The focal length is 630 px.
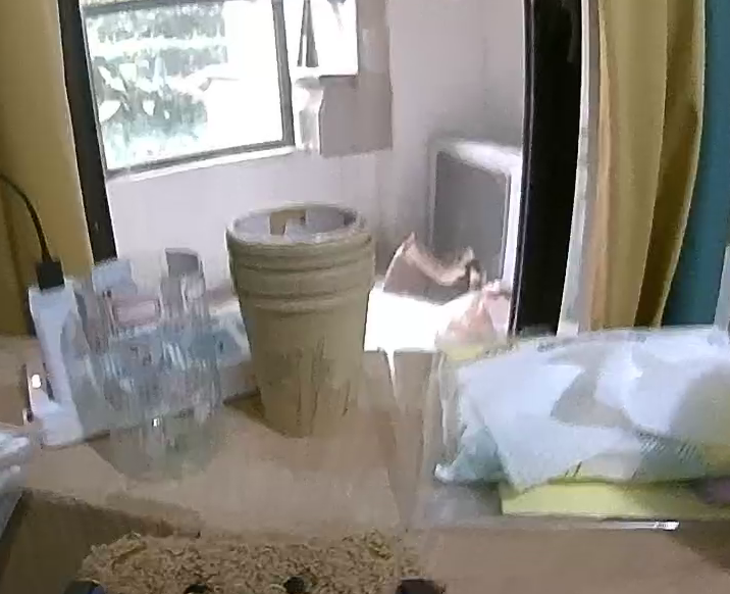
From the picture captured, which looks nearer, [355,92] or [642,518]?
[642,518]

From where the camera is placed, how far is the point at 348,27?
2.289 m

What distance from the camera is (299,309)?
0.298m

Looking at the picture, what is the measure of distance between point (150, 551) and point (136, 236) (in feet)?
7.284

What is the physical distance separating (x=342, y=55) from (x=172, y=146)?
0.736 meters

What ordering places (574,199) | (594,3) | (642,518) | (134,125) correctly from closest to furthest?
(642,518)
(594,3)
(574,199)
(134,125)

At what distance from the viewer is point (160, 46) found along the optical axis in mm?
2097

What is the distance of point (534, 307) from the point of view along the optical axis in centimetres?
129.4

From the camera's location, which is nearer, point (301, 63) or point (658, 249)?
point (658, 249)

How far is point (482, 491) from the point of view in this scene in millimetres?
290

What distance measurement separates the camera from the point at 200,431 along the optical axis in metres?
0.298

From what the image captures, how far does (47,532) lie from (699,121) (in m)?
0.950

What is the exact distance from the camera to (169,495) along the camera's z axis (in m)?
0.291

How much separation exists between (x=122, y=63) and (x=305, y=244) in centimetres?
212.4

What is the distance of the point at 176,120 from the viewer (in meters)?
2.229

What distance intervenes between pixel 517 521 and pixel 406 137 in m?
2.329

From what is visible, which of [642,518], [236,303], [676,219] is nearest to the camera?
[642,518]

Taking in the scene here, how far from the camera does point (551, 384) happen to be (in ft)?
1.051

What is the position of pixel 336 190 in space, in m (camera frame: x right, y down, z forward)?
(-0.100, -0.419, 2.454)

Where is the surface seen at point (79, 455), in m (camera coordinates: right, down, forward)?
(-0.158, 0.085, 0.316)

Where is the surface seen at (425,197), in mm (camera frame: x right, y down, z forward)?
(257, -415, 2598)

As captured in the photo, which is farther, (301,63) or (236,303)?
(301,63)

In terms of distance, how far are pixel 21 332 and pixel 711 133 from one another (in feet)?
3.097
